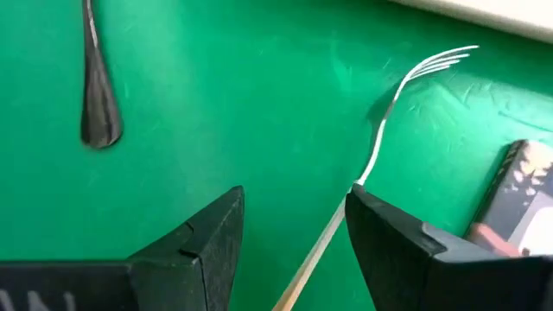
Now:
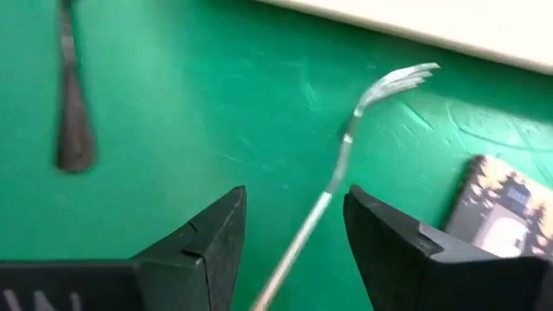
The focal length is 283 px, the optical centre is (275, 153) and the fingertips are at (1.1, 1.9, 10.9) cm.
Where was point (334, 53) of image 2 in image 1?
[367, 29]
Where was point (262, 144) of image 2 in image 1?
[290, 125]
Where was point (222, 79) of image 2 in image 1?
[248, 56]
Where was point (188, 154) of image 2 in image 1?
[213, 133]
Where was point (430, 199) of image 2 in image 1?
[468, 186]
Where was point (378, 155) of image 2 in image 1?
[411, 138]
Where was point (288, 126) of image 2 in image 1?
[317, 106]
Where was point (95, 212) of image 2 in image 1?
[117, 193]
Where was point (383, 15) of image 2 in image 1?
out of view
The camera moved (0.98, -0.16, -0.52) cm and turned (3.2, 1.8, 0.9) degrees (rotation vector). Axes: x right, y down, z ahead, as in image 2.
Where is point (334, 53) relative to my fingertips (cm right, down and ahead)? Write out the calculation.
Match in image 1: (367, 29)
Lens distortion: small
Corrected for the turn = (367, 29) rotated by (-3.2, -1.8, -0.9) degrees = (354, 47)
Disparity in x = 354 - 334 = 20 px
Pixels from centre = 354 - 275 = 79 px
Depth = (focal length · move right - pixels from centre · move ahead) / disparity = (283 · 0.98 - 79 · (-0.52)) / 20 = (277.34 - (-41.08)) / 20 = 318.42 / 20 = 15.9 cm
Right of the camera = (x - centre x) · depth / focal length = (334 - 275) · 15.9 / 283 = 3.3 cm
Down from the camera = (y - centre y) · depth / focal length = (53 - 153) · 15.9 / 283 = -5.6 cm
Offset = (right, down, depth) - fingertips = (3.3, -5.6, 15.9) - (1.1, 1.9, 10.9) = (2.2, -7.5, 5.0) cm
Between the fingers? no
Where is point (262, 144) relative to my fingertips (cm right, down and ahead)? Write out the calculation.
Match in image 1: (290, 125)
Lens distortion: small
Corrected for the turn = (290, 125) rotated by (-3.2, -1.8, -0.9) degrees = (281, 141)
Disparity in x = 281 - 262 = 19 px
Pixels from centre = 281 - 275 = 6 px
Depth = (focal length · move right - pixels from centre · move ahead) / disparity = (283 · 0.98 - 6 · (-0.52)) / 19 = (277.34 - (-3.12)) / 19 = 280.46 / 19 = 14.8 cm
Right of the camera = (x - centre x) · depth / focal length = (262 - 275) · 14.8 / 283 = -0.7 cm
Down from the camera = (y - centre y) · depth / focal length = (144 - 153) · 14.8 / 283 = -0.5 cm
Offset = (right, down, depth) - fingertips = (-0.7, -0.5, 14.8) - (1.1, 1.9, 10.9) = (-1.8, -2.4, 3.9) cm
Between the fingers? no
